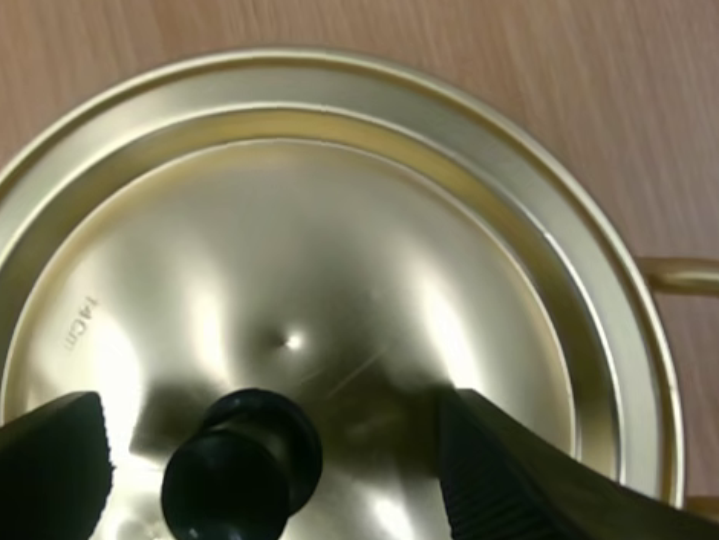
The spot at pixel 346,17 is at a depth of 20.1 centimetres.
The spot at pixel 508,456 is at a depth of 8.6 centimetres.
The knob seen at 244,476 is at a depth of 9.9 centimetres.
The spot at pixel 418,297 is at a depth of 12.9 centimetres.
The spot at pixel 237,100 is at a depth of 13.1 centimetres.
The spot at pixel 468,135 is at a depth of 12.8 centimetres.
